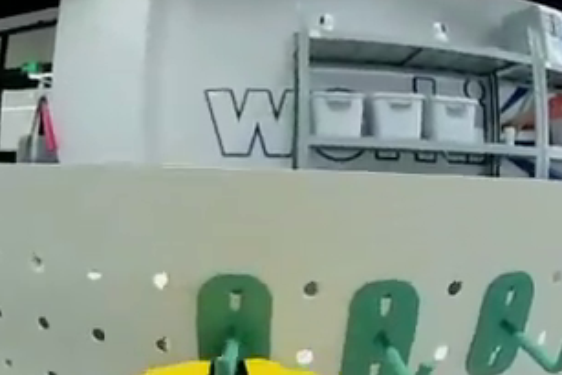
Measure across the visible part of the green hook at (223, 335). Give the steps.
True span ≈ 2.6 cm
Endpoints: (196, 335), (270, 335)
Apparent span = 270 - 196 = 74 px
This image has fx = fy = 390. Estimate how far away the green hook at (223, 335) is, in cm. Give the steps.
Distance from the camera = focal length * true span / apparent span = 390 * 2.6 / 74 = 13.7 cm
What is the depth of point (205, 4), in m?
2.578
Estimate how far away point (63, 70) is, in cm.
242.8
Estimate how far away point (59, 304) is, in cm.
13.6
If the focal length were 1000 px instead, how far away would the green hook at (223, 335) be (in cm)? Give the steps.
Distance from the camera = focal length * true span / apparent span = 1000 * 2.6 / 74 = 35.1 cm
